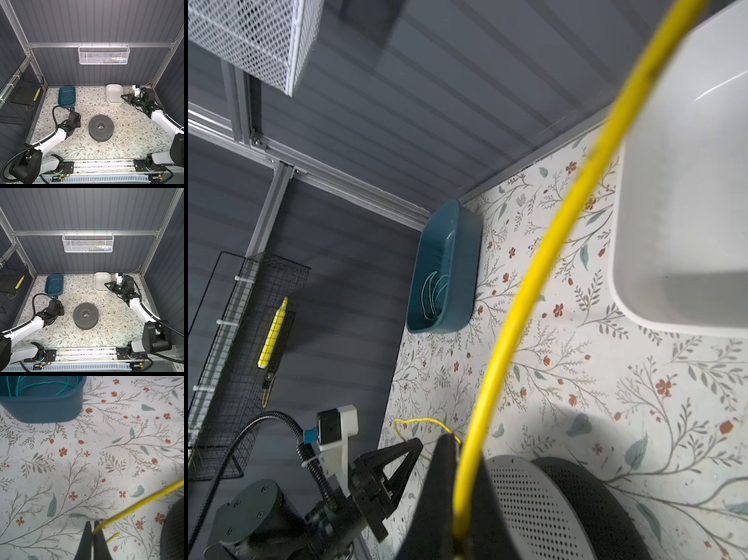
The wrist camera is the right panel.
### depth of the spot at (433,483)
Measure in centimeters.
7.3 centimeters

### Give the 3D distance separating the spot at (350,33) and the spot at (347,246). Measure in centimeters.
48.4 centimeters

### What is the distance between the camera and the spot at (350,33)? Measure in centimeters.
41.2 centimeters

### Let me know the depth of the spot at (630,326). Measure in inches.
12.5 inches

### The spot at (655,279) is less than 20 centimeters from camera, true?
nope

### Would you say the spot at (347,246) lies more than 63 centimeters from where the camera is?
yep

